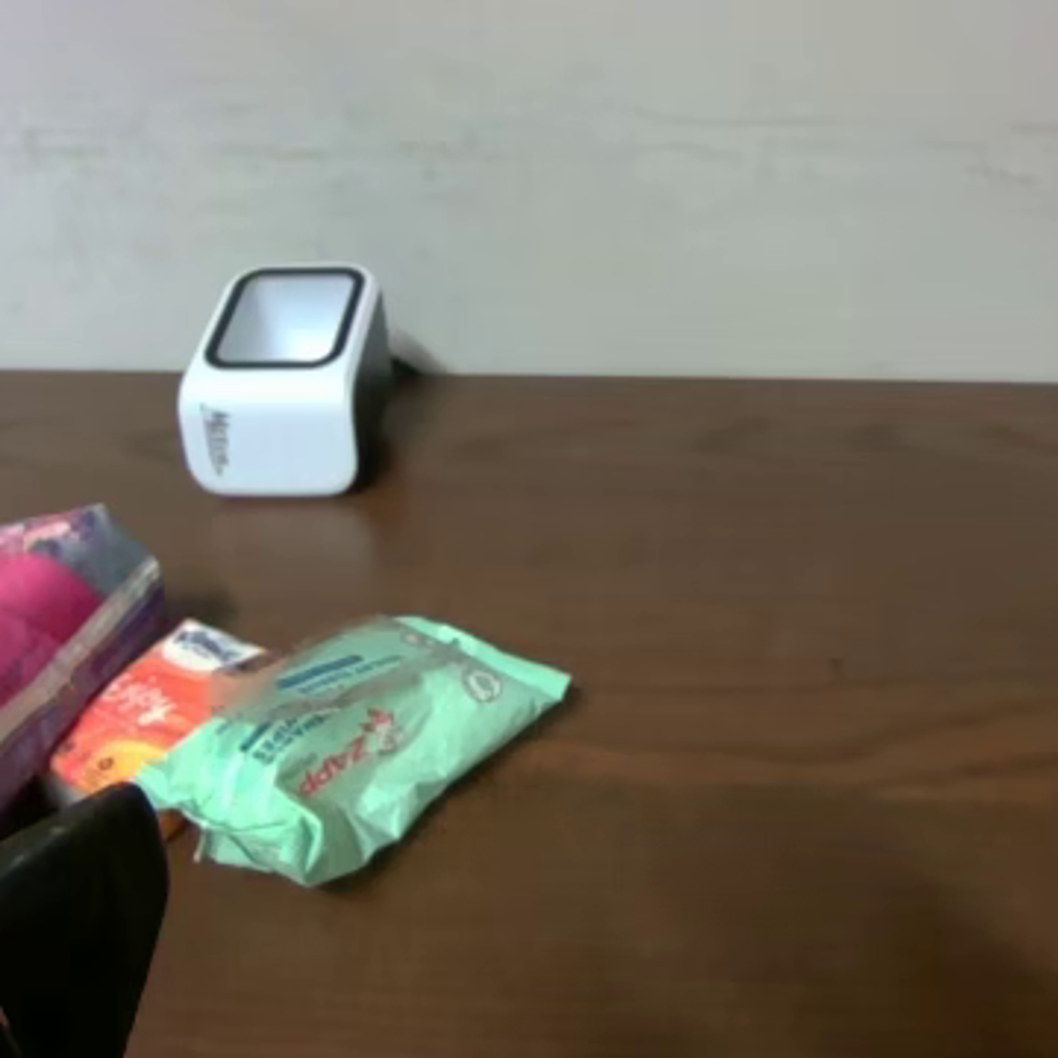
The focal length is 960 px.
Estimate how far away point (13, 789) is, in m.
0.28
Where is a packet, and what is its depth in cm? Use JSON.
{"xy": [148, 709], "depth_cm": 31.5}
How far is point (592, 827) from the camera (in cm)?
30.6
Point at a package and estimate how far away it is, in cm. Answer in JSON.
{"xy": [371, 718], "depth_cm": 30.4}
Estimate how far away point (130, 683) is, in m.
0.32
